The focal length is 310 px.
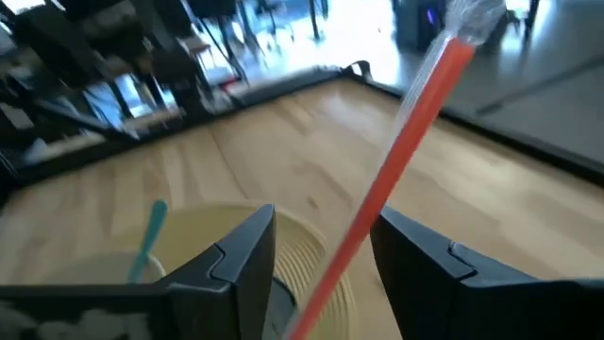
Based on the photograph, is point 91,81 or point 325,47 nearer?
point 91,81

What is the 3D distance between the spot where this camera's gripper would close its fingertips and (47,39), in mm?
224

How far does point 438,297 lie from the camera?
0.067 metres

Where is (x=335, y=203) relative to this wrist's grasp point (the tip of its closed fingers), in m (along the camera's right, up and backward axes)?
(0.034, -0.027, -0.286)

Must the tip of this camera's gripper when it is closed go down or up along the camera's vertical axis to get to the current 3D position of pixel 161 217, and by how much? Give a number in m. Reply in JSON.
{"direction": "down", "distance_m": 0.029}

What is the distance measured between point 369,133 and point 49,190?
585 mm

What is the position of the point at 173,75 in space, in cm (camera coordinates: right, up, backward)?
(-24.7, 18.0, -59.3)

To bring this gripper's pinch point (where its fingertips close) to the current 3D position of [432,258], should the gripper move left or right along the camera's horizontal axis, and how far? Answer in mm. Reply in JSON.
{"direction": "right", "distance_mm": 19}

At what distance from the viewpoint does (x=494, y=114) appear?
206.0cm

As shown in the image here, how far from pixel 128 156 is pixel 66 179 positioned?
11.5 centimetres

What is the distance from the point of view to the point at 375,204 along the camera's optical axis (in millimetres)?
107

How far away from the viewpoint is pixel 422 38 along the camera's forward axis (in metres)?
3.248

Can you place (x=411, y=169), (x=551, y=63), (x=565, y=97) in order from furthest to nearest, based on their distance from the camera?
(x=551, y=63), (x=565, y=97), (x=411, y=169)

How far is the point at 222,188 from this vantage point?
46.7 cm

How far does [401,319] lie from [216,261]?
54 mm

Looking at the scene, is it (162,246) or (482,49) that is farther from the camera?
(482,49)

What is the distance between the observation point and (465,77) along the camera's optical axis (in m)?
2.599

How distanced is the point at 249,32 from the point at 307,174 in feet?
14.189

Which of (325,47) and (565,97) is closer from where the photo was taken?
(565,97)

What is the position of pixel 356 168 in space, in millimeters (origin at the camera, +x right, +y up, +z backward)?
(81, -1, -449)

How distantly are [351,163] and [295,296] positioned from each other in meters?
0.225

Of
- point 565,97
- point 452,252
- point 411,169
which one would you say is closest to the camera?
point 452,252

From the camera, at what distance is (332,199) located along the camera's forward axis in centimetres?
40.3

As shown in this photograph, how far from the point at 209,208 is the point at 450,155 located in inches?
13.73

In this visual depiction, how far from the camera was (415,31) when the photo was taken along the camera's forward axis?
3212 millimetres

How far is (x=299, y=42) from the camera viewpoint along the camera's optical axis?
4.438 metres

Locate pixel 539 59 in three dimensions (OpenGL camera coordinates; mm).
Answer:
(2056, 928, -2615)
